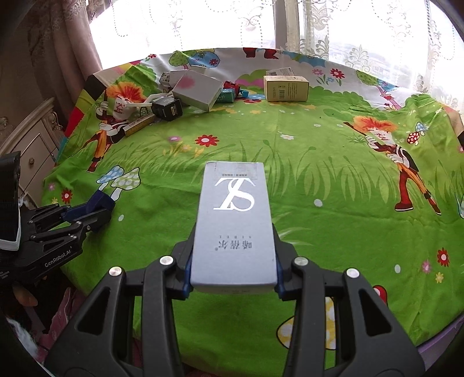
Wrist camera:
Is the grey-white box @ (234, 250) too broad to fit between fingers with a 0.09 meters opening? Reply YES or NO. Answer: NO
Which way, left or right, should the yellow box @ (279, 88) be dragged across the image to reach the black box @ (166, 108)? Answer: left
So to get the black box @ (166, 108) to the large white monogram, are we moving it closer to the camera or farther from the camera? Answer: closer
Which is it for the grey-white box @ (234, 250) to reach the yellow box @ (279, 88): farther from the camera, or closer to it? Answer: farther
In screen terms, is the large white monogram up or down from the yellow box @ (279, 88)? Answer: down
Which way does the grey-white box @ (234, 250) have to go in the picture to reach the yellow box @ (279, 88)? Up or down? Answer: up
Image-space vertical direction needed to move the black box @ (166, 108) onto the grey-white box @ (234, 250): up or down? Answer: down
